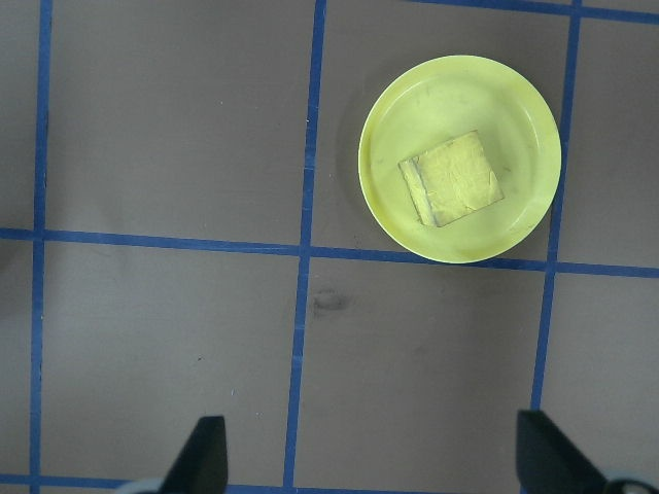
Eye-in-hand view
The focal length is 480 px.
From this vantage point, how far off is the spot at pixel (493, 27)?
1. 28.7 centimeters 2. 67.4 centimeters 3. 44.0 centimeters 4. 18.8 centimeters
3
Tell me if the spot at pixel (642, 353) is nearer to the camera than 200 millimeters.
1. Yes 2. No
2
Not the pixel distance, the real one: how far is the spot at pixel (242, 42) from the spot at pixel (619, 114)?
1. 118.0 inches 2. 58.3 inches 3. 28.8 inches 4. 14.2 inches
4
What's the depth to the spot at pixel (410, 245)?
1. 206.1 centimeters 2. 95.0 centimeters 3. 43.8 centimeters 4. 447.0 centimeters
3
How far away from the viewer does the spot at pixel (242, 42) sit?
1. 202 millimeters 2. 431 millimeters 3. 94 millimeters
2
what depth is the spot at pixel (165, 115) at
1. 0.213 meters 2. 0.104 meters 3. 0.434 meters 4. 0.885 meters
3
